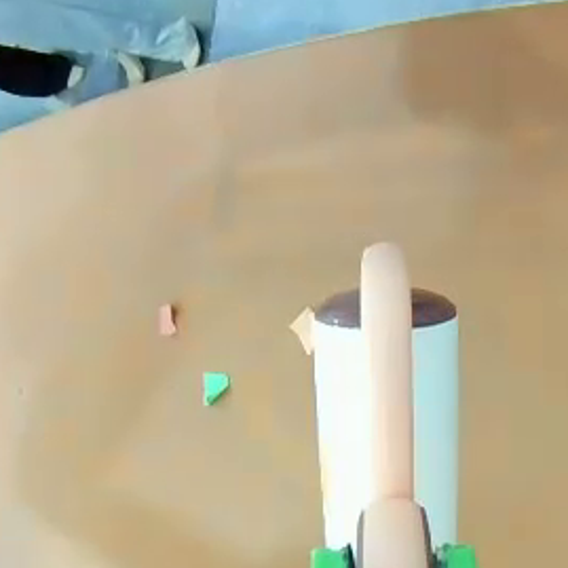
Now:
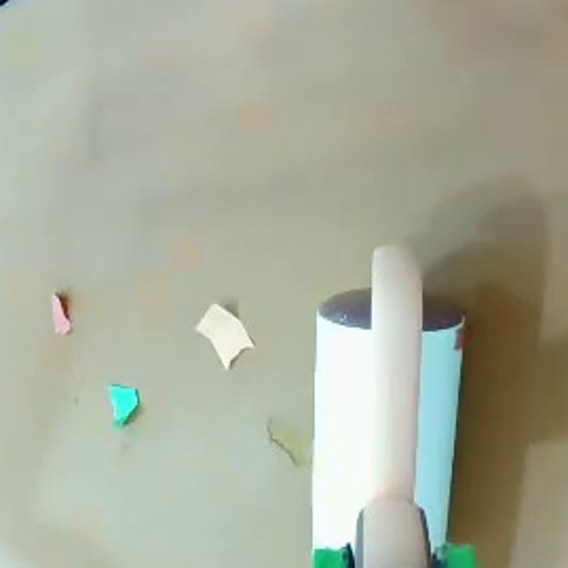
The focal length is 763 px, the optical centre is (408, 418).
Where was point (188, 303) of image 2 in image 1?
[285, 307]
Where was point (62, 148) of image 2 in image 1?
[190, 196]
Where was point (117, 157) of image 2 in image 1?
[240, 206]
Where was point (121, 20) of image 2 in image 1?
[255, 110]
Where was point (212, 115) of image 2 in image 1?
[323, 183]
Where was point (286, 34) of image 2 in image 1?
[383, 136]
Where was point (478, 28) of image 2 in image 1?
[508, 144]
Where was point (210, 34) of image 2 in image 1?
[327, 129]
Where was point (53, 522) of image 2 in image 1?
[121, 494]
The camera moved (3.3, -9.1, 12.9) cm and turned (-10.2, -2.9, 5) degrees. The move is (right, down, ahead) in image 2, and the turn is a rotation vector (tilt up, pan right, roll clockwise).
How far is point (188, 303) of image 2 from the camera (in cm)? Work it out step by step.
Match in image 1: (285, 307)
Lens distortion: too large to triangulate
Depth: about 31.3 cm
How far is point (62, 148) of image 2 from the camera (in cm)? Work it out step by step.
Match in image 1: (190, 196)
Lens distortion: too large to triangulate
Depth: about 34.7 cm
